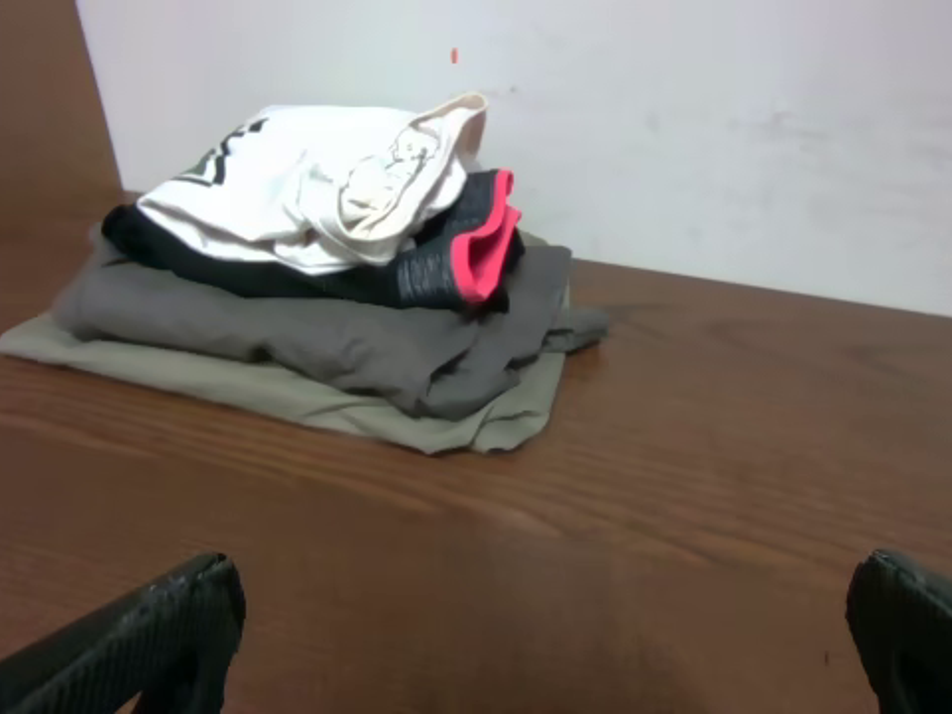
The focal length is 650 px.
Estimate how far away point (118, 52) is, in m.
0.597
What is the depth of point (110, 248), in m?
0.408
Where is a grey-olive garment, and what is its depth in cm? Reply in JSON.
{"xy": [437, 359], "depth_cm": 34.6}
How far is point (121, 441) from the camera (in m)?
0.349
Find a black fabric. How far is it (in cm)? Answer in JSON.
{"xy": [407, 284], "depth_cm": 37.3}
